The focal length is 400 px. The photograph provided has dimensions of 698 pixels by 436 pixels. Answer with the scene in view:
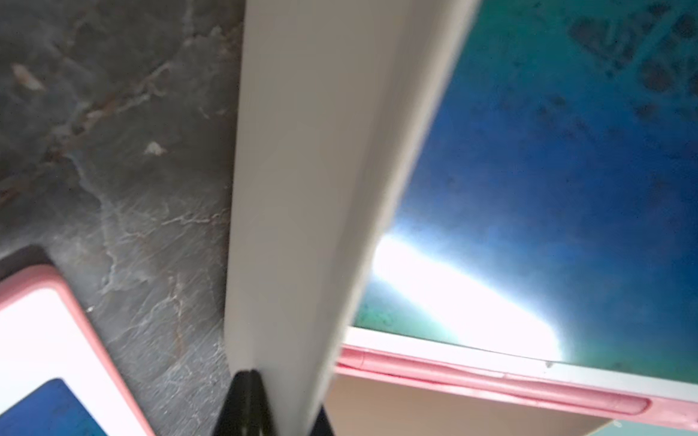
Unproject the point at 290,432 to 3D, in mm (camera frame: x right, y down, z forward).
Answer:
(-11, 37, 74)

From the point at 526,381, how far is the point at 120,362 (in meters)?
0.138

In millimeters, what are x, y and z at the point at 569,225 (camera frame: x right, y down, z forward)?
(60, 2, 130)

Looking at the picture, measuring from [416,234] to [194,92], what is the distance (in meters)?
0.072

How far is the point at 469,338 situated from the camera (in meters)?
0.148

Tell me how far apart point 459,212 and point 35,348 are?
0.112 m

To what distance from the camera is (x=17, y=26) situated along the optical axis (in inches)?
2.03

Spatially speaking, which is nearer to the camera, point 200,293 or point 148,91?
point 148,91

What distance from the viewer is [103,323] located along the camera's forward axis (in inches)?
3.59

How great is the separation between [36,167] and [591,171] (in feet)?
0.432

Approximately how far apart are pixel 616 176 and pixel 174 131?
4.53 inches

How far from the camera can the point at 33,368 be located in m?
0.079

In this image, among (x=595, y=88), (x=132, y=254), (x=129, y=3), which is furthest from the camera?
(x=595, y=88)

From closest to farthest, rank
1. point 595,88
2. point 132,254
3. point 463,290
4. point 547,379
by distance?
point 132,254 → point 595,88 → point 463,290 → point 547,379

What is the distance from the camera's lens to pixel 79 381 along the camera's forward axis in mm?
92

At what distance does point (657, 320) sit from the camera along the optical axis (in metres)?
0.153

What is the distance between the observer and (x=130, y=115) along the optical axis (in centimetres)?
7.3

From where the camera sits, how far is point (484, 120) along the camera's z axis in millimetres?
109

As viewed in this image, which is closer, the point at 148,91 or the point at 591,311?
the point at 148,91

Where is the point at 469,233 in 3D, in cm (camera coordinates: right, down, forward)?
(3.3, 0.4, 12.6)

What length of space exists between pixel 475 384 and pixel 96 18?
0.156 meters

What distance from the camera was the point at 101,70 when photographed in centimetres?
6.5

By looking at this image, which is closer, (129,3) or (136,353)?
(129,3)
